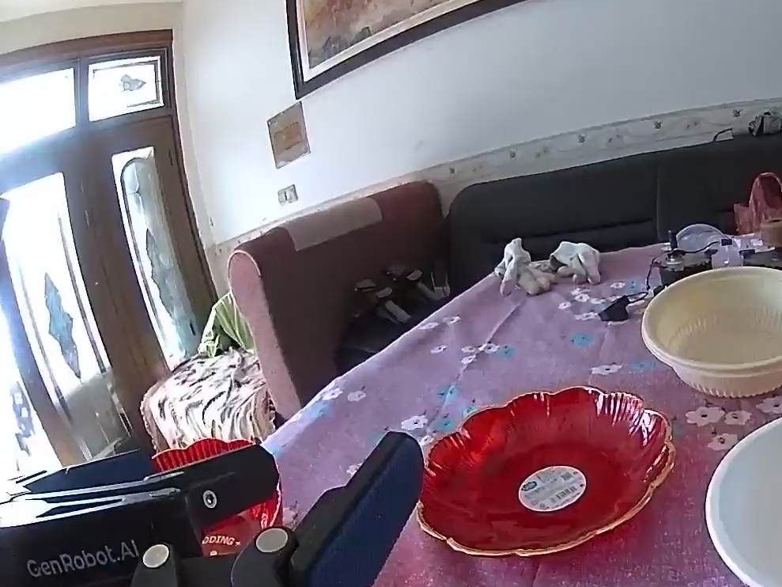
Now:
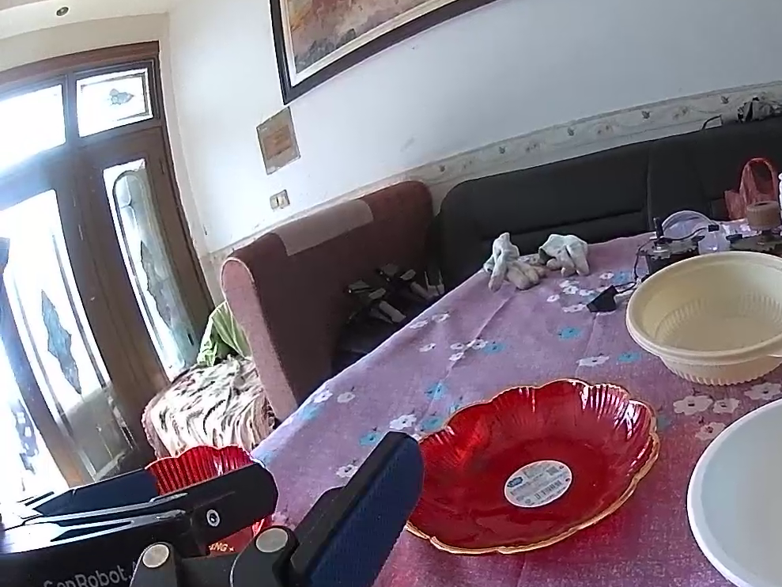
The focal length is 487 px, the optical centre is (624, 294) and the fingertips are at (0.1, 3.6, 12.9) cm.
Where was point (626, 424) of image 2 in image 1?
[642, 432]
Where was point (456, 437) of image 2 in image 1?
[471, 441]
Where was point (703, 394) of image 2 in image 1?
[715, 405]
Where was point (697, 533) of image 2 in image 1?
[715, 540]
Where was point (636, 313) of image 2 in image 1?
[650, 324]
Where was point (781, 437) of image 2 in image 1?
out of view
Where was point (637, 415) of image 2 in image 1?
[653, 424]
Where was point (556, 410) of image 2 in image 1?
[570, 417]
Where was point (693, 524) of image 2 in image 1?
[711, 530]
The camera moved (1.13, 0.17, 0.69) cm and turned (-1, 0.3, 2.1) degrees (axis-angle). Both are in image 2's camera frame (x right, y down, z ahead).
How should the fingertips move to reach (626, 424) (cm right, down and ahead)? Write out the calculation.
Same point in image 1: (642, 432)
Lens distortion: small
With the camera's turn undone = (642, 432) rotated by (1, -0.3, -2.1) degrees = (644, 422)
Parallax in x = 644 - 626 = 18 px
Pixels from centre = 644 - 624 = 20 px
Depth = (focal length × move right - pixels from centre × move ahead) / parallax = (487 × 1.13 - 20 × 0.69) / 18 = (550.31 - 13.8) / 18 = 536.51 / 18 = 29.8 cm
Right of the camera ≈ 0.2 cm
Down from the camera ≈ 8.1 cm
From the fingertips = (right, down, depth) - fingertips = (0.2, 8.1, 29.8) - (0.1, 3.6, 12.9) = (0.1, 4.5, 16.9) cm
Between the fingers? no
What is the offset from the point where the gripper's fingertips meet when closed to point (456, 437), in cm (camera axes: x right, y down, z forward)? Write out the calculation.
Same point in image 1: (471, 441)
Lens distortion: too large to triangulate
Depth by eye ≈ 32.1 cm
Right of the camera ≈ -11.9 cm
Down from the camera ≈ 10.2 cm
From the fingertips = (right, down, depth) - fingertips = (-11.9, 10.2, 32.1) - (0.1, 3.6, 12.9) = (-12.0, 6.6, 19.2) cm
Between the fingers? no
